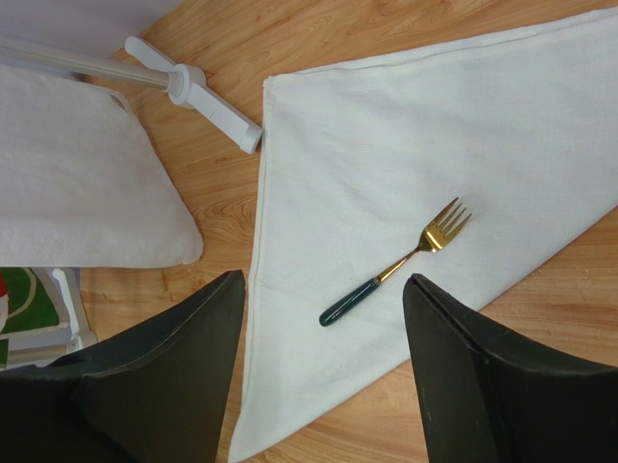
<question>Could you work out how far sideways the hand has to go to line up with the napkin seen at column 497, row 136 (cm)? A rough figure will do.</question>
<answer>right 14 cm</answer>
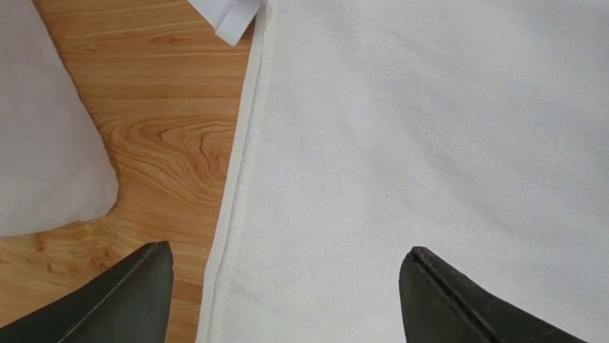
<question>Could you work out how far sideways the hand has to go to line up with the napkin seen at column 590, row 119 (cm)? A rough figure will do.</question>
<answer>right 14 cm</answer>
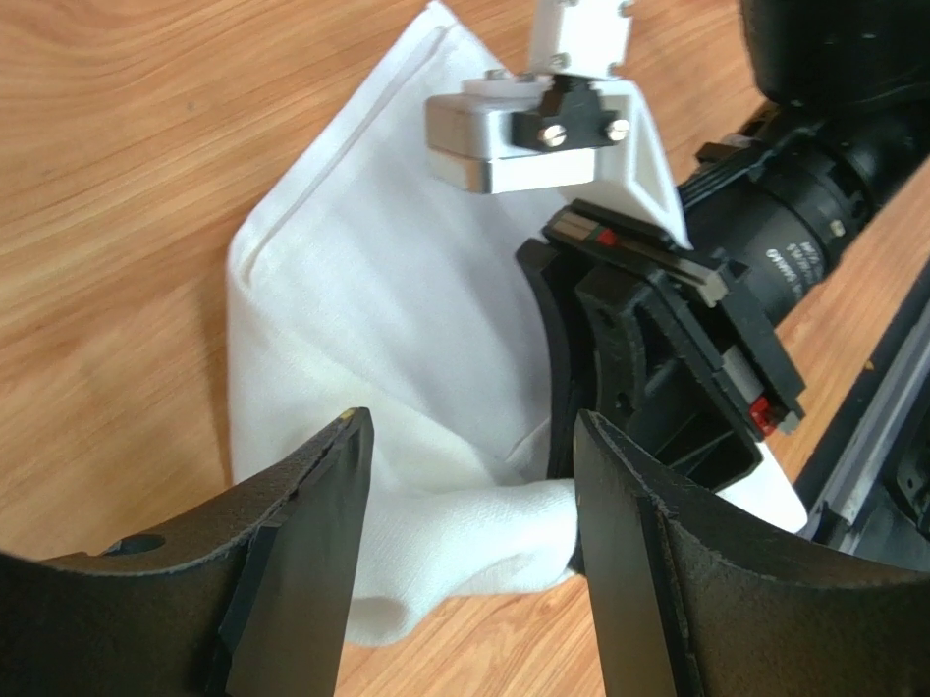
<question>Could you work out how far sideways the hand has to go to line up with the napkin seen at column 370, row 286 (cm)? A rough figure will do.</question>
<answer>left 4 cm</answer>
